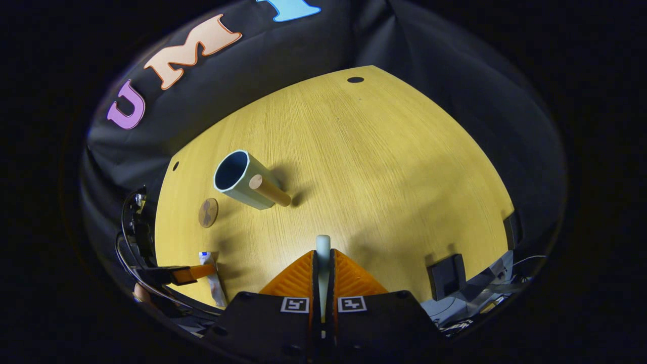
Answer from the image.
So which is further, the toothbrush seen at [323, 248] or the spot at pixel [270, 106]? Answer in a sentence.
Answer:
The spot at pixel [270, 106] is more distant.
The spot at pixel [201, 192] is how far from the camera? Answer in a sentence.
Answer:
I'd say 15 in.
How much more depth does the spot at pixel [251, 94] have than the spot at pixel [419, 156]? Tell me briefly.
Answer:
Approximately 10 in.
